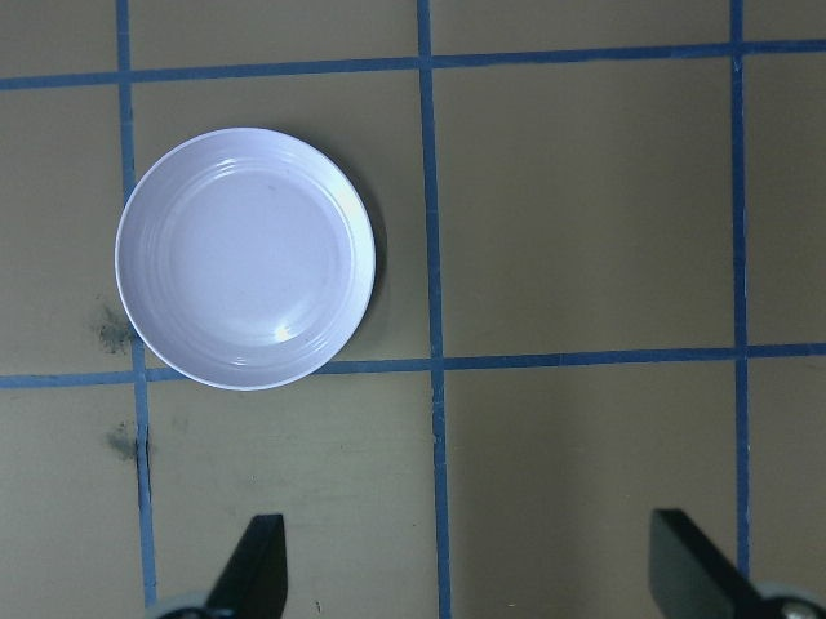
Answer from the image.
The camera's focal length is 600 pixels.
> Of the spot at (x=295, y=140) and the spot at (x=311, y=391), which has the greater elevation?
spot at (x=295, y=140)
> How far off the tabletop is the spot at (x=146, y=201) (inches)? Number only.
0.7
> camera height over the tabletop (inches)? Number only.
18.7
